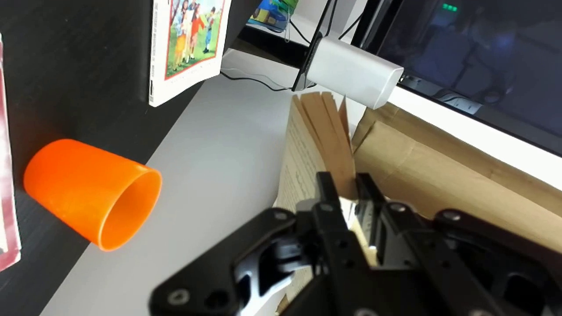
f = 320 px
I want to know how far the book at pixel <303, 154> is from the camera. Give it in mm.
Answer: 201 mm from the camera.
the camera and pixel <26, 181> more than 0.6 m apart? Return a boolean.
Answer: false
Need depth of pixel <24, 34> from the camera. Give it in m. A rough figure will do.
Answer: About 0.21 m from the camera.
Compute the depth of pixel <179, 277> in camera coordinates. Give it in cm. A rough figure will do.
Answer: Around 9 cm.
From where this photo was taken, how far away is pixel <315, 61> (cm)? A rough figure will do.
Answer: Around 73 cm.
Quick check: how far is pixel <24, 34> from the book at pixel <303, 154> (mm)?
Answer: Estimated: 195 mm.
